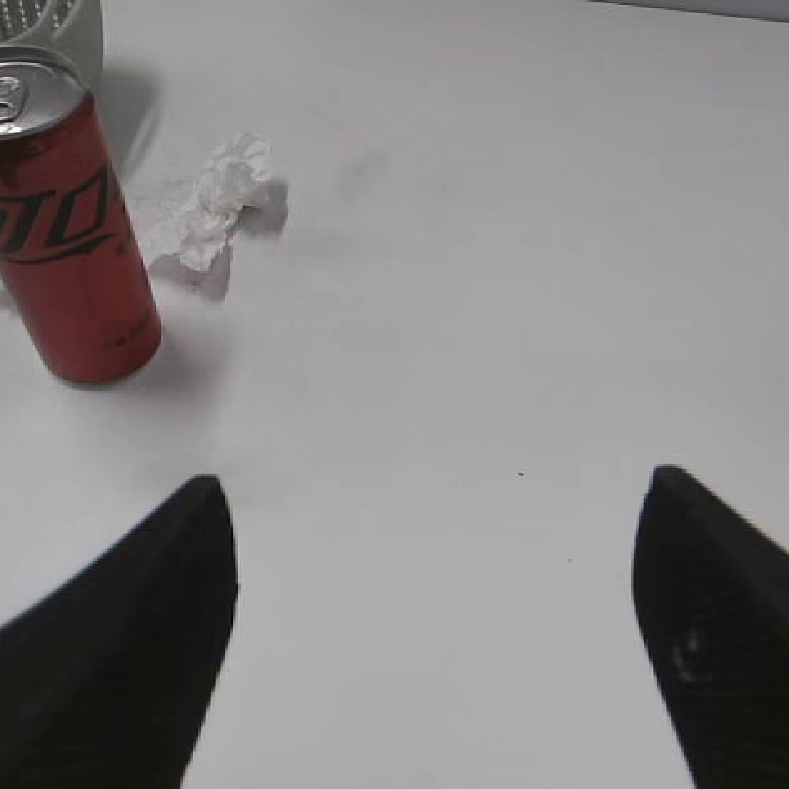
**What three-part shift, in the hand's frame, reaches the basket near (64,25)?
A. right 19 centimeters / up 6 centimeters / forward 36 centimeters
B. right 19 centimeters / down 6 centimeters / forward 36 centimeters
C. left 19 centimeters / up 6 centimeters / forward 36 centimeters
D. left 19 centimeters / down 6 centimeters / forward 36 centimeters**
C

